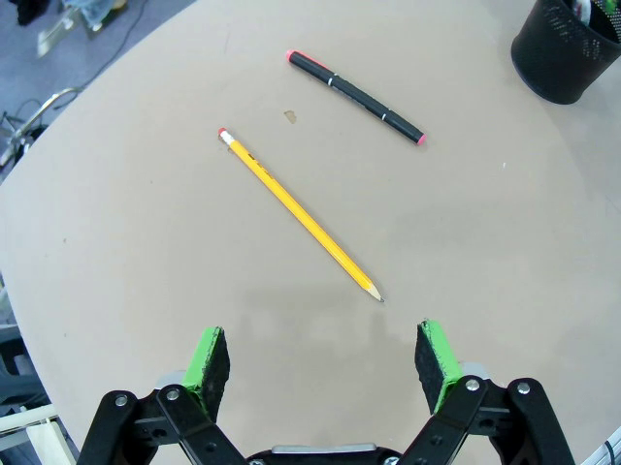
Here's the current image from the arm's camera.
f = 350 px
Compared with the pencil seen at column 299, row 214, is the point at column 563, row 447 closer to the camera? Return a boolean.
True
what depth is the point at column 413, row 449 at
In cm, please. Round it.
7 cm.
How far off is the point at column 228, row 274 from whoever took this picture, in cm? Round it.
26 cm.
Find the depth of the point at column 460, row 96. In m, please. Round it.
0.25 m.
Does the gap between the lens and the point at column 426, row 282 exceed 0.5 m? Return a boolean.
False
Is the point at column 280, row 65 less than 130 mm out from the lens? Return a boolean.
False
